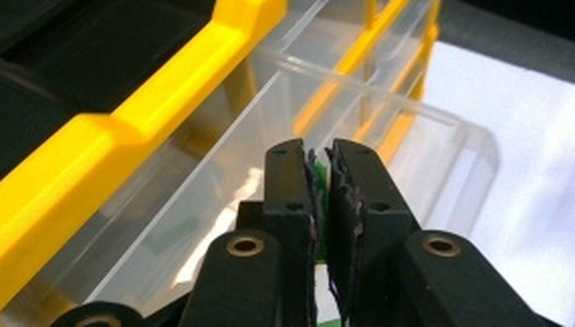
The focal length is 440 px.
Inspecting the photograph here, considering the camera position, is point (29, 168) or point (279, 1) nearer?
point (29, 168)

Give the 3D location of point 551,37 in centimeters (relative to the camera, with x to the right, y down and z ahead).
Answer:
(82.3, -39.3, 137.9)

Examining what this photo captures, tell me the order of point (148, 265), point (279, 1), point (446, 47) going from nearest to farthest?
point (148, 265) < point (279, 1) < point (446, 47)

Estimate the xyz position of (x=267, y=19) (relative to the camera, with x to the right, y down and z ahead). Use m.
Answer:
(-0.007, -0.052, 0.159)

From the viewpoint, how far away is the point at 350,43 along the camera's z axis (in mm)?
273

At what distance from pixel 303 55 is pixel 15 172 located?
143 mm

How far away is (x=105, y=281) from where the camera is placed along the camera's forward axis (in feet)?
0.398

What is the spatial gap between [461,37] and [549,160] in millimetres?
1053

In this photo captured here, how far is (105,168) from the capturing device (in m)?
0.119

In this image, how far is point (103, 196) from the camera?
0.404ft

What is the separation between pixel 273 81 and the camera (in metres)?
0.159

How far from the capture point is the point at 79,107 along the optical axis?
13.2cm

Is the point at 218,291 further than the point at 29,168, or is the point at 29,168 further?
the point at 29,168

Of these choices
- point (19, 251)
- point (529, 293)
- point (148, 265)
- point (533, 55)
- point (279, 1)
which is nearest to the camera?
point (19, 251)

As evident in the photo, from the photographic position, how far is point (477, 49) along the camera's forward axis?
1.367 metres

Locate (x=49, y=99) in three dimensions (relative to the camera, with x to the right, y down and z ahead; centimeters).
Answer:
(-7.2, -1.9, 13.1)

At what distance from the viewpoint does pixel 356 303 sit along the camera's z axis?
82 mm

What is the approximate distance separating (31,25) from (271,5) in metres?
0.086

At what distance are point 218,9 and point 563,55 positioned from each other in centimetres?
147.7

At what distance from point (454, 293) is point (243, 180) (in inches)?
4.60

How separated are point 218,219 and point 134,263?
0.043 m

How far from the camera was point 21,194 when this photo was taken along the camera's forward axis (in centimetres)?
10.9

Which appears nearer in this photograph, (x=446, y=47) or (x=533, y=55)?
(x=446, y=47)
